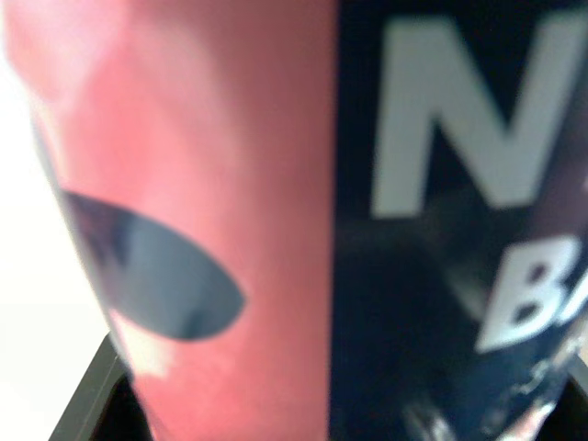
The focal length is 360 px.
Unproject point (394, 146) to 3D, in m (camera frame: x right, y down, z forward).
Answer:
(0.011, -0.008, 0.038)

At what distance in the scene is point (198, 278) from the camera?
0.152ft

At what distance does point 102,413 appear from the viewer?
0.059m

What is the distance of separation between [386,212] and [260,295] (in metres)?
0.019

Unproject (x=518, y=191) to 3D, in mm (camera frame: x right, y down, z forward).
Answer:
(26, -3, 41)

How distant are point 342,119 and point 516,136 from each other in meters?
0.019

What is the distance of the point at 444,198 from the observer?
4.1 centimetres

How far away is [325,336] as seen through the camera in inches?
1.86

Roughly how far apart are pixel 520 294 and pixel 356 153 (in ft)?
0.100

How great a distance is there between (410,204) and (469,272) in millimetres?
13

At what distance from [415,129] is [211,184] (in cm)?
2.3

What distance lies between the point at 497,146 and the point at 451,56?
1.1cm

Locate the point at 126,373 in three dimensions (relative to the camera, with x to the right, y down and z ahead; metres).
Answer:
(-0.030, 0.028, 0.064)

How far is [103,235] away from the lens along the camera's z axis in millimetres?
49

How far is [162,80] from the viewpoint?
0.038m

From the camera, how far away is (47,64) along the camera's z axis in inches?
1.63

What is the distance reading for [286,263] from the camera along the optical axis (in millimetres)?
44

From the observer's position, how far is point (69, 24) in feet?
0.124
